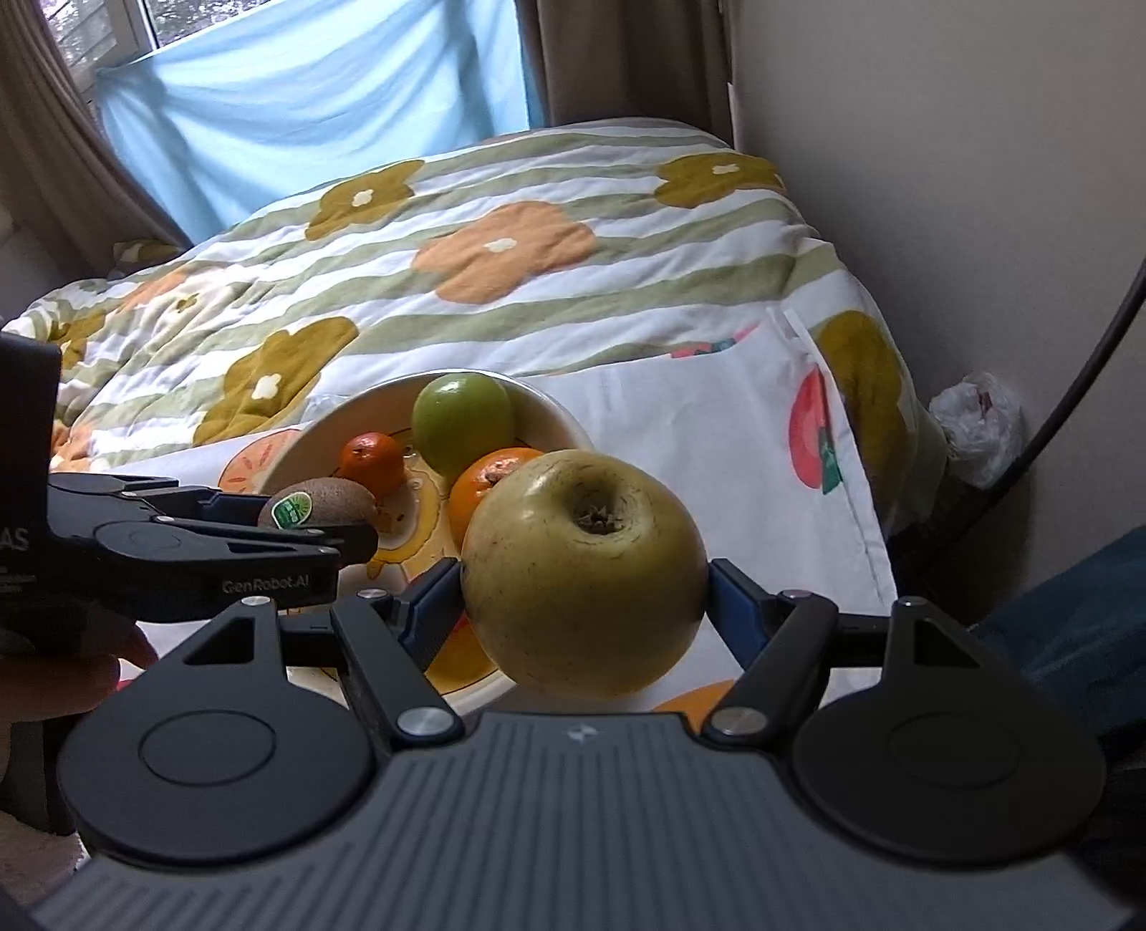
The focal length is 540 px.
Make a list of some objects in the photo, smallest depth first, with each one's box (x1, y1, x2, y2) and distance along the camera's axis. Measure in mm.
green apple: [462, 450, 708, 699], 106 mm
orange fruit: [448, 447, 543, 549], 220 mm
green apple: [411, 372, 516, 485], 252 mm
round plate: [260, 371, 592, 716], 262 mm
orange fruit: [334, 432, 405, 498], 263 mm
white fruit-print tablecloth: [0, 309, 896, 897], 274 mm
clear plastic bag: [929, 372, 1023, 489], 550 mm
striped floral blanket: [7, 120, 942, 521], 743 mm
brown curtain: [517, 0, 732, 144], 1057 mm
light blue cloth: [96, 0, 541, 242], 1068 mm

